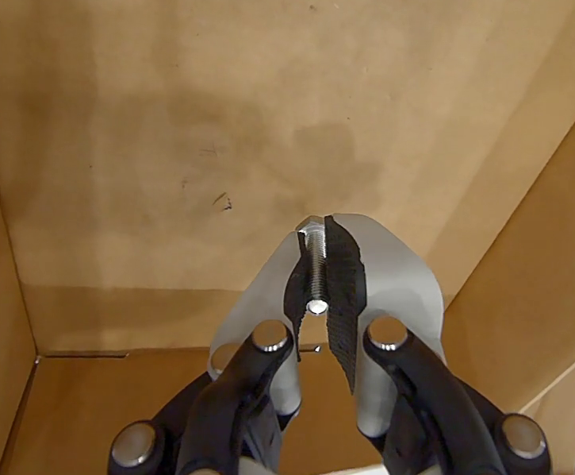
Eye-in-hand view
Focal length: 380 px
Of the small silver bolt at (316, 268) and the spot at pixel (485, 328), the camera is farther from the spot at pixel (485, 328).
Of the box floor at (180, 75) and the spot at pixel (97, 333), the more remote from the camera is the spot at pixel (97, 333).
Measured from the camera, the closer of the spot at pixel (470, 328) and the spot at pixel (377, 200) is the spot at pixel (377, 200).
The z-distance from the camera to the spot at pixel (79, 432) is 0.155 meters.
The distance between the lens and the spot at pixel (103, 294) is 0.160 meters.
The 3D distance between the box floor at (180, 75) and the small silver bolt at (316, 268) comes to 0.069 meters.
The 3D distance between the spot at pixel (485, 328) and the spot at pixel (103, 294) comes to 0.178 meters.
The spot at pixel (542, 204) sits 0.156 meters from the camera.
